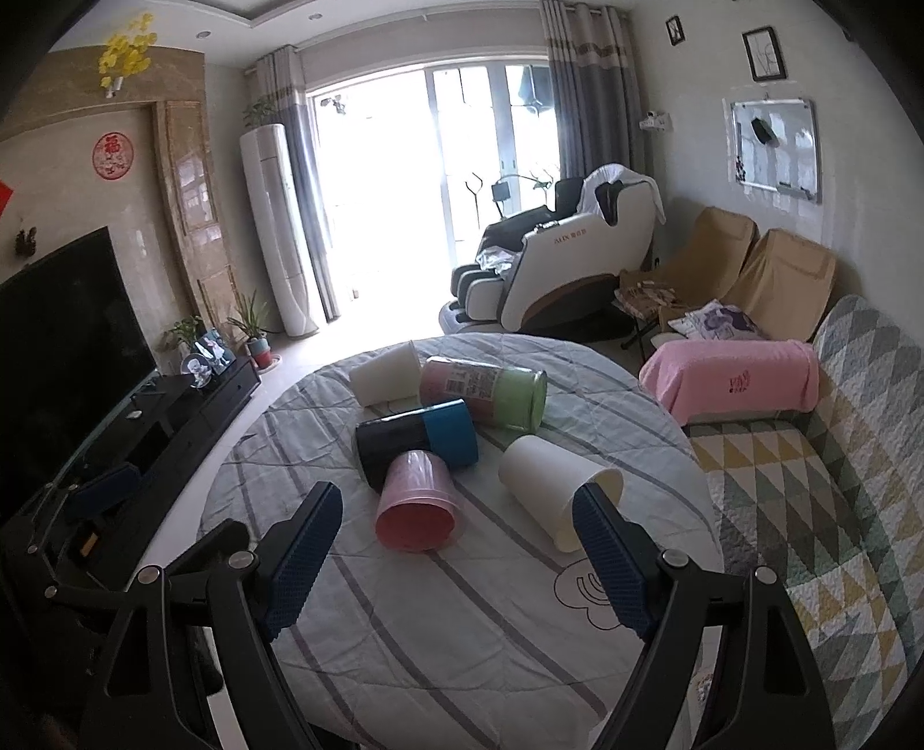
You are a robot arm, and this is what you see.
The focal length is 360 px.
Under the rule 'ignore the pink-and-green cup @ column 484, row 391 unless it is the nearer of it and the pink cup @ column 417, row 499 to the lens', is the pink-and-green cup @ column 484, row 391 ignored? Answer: yes
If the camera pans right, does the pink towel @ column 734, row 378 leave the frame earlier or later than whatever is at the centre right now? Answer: later
